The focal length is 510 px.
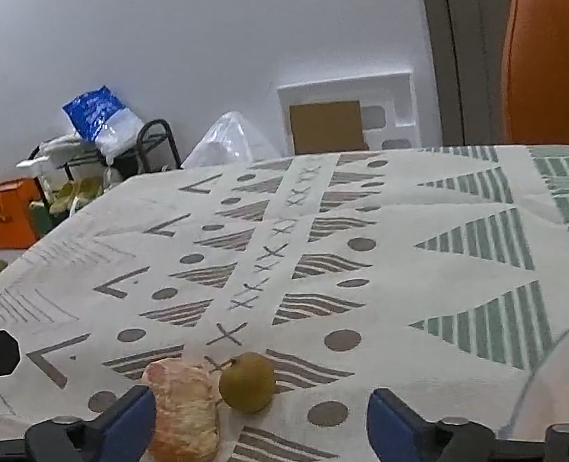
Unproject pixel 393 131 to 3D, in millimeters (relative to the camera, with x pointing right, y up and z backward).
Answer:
(362, 333, -1668)

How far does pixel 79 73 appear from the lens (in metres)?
1.946

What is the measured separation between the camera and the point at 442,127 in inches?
64.42

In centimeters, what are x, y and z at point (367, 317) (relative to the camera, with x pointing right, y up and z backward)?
(4.5, -4.6, -27.2)

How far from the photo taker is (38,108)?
2.092 metres

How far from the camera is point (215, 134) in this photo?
1.691 meters

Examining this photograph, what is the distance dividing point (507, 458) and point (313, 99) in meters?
1.692

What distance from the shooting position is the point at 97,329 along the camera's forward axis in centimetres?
31.2

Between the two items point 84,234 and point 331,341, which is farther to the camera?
point 84,234

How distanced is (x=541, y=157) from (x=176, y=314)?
33.0 cm

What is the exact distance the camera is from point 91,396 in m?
0.267

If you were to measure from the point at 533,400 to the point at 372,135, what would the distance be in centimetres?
159.5

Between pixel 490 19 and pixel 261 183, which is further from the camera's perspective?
pixel 490 19

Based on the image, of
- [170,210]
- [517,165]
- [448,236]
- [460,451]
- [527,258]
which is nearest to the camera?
[460,451]

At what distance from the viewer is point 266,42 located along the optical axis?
1679 mm

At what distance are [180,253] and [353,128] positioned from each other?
1378mm

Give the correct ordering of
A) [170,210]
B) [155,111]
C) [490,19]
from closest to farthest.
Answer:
1. [170,210]
2. [490,19]
3. [155,111]

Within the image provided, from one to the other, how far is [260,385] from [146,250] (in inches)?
8.40

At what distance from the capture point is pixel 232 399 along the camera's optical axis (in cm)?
23.1

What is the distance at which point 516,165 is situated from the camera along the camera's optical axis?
40.1 cm

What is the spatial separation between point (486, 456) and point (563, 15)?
26.60 inches

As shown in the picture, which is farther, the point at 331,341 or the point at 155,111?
the point at 155,111

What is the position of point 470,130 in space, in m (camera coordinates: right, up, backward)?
(0.618, 0.338, -1.609)
